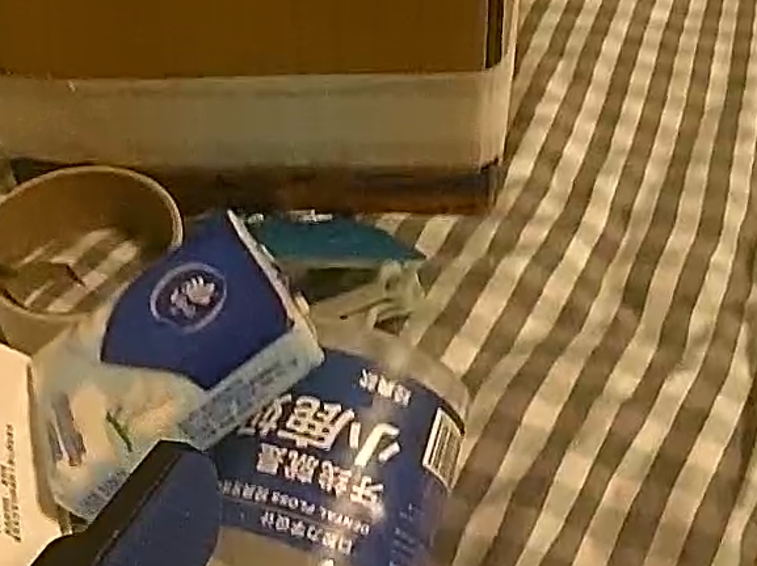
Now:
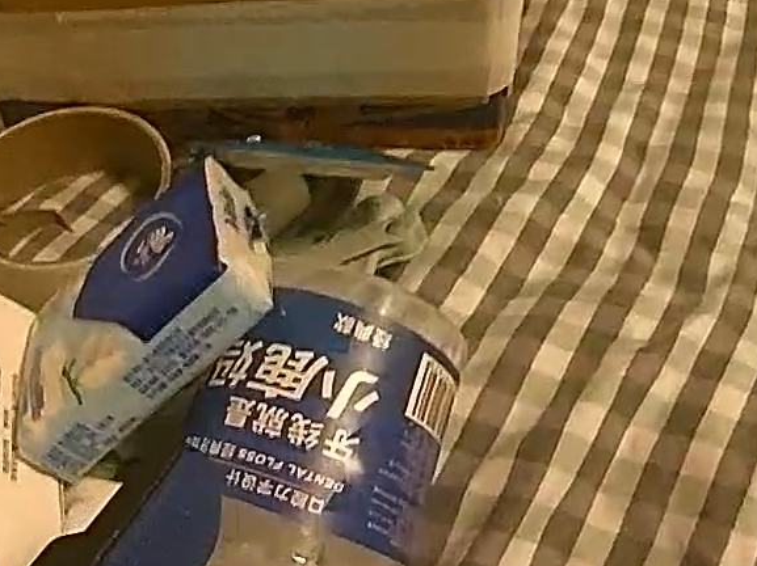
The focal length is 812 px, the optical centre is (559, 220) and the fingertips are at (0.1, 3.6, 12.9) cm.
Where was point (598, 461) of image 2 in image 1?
[585, 508]
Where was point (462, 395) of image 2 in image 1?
[464, 445]
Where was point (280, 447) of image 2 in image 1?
[310, 491]
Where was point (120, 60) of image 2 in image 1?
[129, 126]
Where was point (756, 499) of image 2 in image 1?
[730, 546]
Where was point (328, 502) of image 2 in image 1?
[354, 542]
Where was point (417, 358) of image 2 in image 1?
[433, 412]
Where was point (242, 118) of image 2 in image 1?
[245, 183]
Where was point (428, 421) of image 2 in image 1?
[440, 470]
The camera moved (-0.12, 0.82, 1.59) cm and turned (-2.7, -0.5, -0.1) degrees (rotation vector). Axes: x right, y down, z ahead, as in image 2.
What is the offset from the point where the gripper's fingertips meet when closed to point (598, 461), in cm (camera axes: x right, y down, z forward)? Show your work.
Same point in image 1: (585, 508)
Lens distortion: small
Without the rotation = (585, 508) rotated by (2.7, 0.5, 0.1) degrees = (591, 466)
Parallax in x = 591 - 598 = -7 px, too small to triangulate
Depth by eye ≈ 19.8 cm
Right of the camera ≈ 1.0 cm
Down from the camera ≈ 6.1 cm
From the fingertips = (right, down, depth) - fingertips = (1.0, 6.1, 19.8) - (0.1, 3.6, 12.9) = (0.9, 2.5, 6.9) cm
Between the fingers? no
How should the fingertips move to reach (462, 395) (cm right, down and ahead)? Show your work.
Same point in image 1: (464, 445)
Lens distortion: too large to triangulate
Depth by eye ≈ 20.8 cm
Right of the camera = (x - centre x) × depth / focal length = (462 - 559) × 20.8 / 812 = -2.5 cm
Down from the camera = (y - centre y) × depth / focal length = (395 - 220) × 20.8 / 812 = 4.5 cm
From the fingertips = (right, down, depth) - fingertips = (-2.5, 4.5, 20.8) - (0.1, 3.6, 12.9) = (-2.6, 0.9, 7.9) cm
Between the fingers? no
